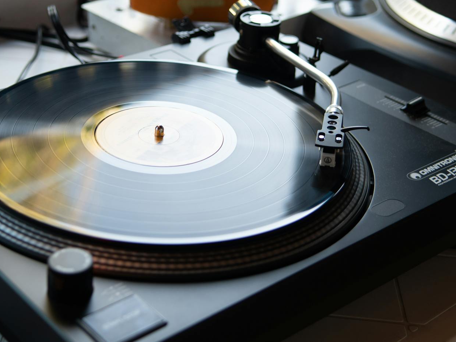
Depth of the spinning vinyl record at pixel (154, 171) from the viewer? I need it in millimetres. 692
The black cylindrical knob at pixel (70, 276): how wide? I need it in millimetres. 28
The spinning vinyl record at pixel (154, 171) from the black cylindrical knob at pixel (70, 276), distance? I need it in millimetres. 148
